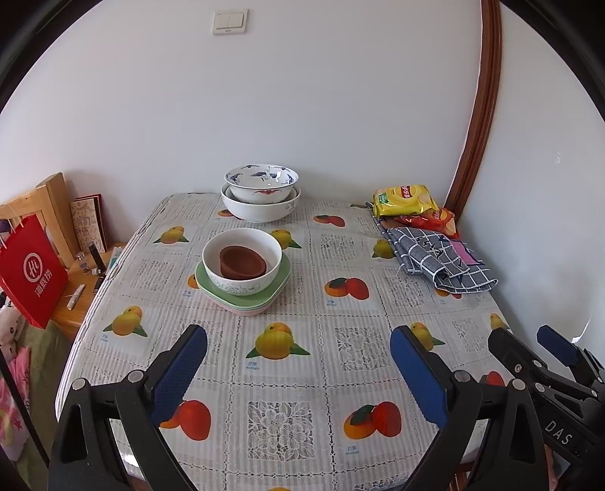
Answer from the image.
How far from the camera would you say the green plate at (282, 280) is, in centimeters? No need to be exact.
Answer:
36 centimeters
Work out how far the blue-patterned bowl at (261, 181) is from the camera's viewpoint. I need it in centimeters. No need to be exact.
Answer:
61 centimeters
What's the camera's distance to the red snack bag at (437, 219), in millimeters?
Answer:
579 millimeters
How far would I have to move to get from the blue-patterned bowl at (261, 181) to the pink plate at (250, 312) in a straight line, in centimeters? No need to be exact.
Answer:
41 centimeters
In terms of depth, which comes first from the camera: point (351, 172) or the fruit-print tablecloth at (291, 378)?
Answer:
The fruit-print tablecloth at (291, 378)
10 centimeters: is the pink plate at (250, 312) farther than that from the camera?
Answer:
Yes
